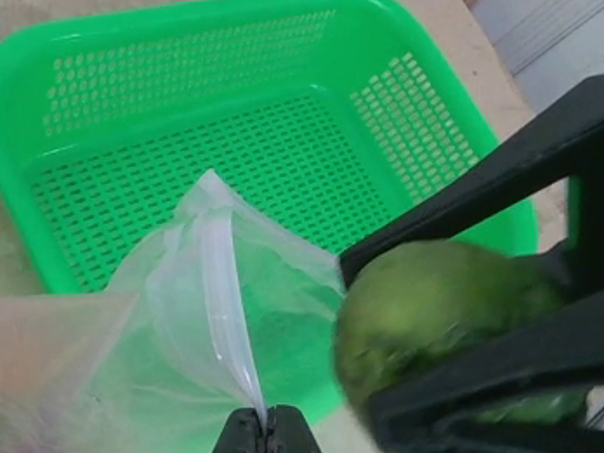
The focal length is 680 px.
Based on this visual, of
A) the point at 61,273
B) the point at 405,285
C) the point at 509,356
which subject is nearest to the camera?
the point at 509,356

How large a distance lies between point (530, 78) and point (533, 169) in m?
0.745

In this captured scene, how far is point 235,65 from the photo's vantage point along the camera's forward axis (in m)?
0.509

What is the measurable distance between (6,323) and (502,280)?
0.302m

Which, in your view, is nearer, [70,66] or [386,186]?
[70,66]

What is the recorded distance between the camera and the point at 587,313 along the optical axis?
0.401 feet

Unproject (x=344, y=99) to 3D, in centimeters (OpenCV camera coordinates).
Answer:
(3.7, -11.4, 60.8)

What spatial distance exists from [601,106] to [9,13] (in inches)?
17.45

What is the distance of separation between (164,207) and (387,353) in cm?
35.6

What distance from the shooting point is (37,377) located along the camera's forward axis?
35.4 centimetres

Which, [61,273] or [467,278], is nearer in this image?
[467,278]

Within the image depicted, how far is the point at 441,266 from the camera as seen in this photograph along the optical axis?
0.149 m

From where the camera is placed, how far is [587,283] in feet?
0.556

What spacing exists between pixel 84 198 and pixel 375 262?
334mm

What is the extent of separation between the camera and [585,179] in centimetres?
16.1

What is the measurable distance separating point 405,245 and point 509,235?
39.5cm

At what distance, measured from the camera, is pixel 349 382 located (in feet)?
0.485

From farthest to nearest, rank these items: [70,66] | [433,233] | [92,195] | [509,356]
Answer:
1. [92,195]
2. [70,66]
3. [433,233]
4. [509,356]

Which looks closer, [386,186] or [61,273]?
[61,273]

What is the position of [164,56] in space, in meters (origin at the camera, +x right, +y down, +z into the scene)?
(-0.093, -0.114, 0.445)

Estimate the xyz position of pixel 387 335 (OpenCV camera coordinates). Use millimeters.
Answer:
(17, 22, 141)

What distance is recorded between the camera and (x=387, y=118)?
1.935ft

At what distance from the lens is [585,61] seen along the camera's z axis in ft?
2.613
